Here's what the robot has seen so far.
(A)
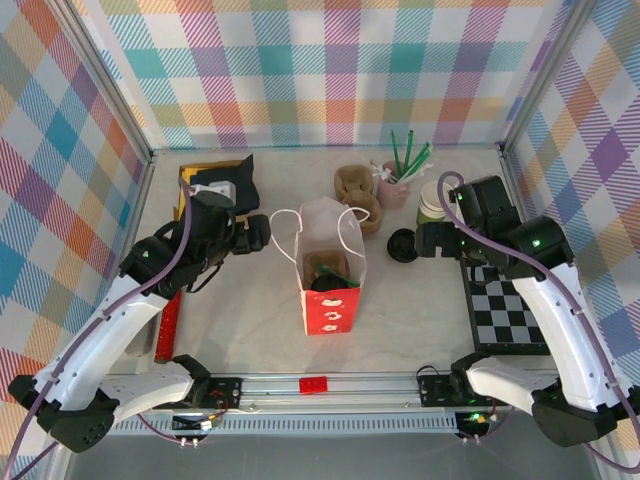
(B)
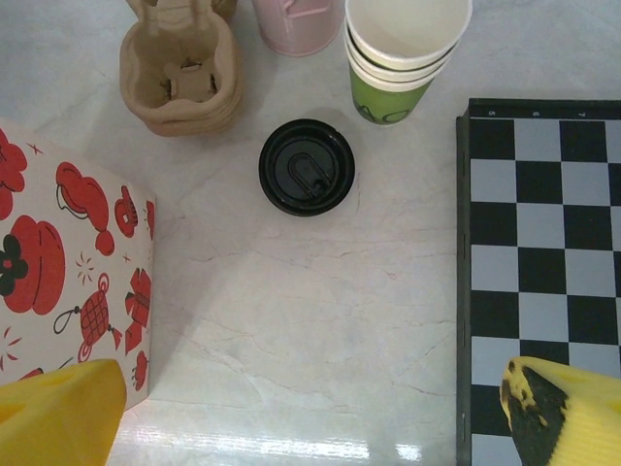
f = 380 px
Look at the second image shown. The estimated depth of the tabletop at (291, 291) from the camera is 38.5 cm.
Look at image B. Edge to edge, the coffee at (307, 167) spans 9.1 cm.
